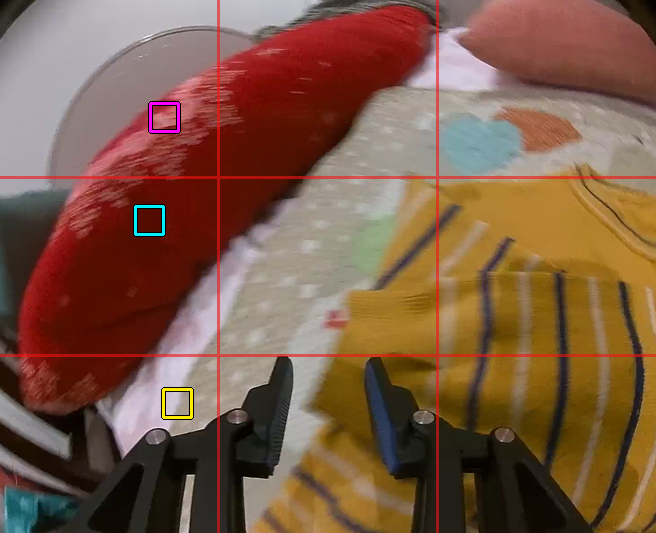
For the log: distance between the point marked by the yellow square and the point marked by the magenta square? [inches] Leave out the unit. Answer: 13.0
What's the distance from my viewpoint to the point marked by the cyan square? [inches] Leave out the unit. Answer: 10.6
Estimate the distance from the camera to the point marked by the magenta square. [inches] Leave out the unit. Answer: 9.9
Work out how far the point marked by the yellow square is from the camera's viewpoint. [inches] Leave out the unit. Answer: 9.6
